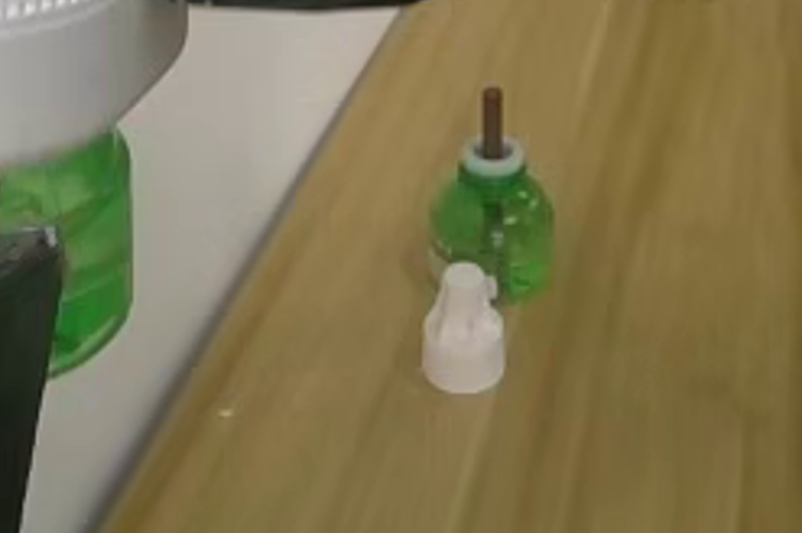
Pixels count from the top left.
1. Project the centers of the green bottle seen at 89,251 and the small white cap seen at 465,336 onto the image's horizontal axis. Which end of the resulting interval, right or left, comes from the small white cap seen at 465,336?
right
2. For which would a laser rangefinder at the camera measure a shorter light flight time: the green bottle seen at 89,251 or the small white cap seen at 465,336?
the green bottle
3. Moving a pointer rightward across the image, is the small white cap seen at 465,336 reached after the green bottle seen at 89,251?
yes
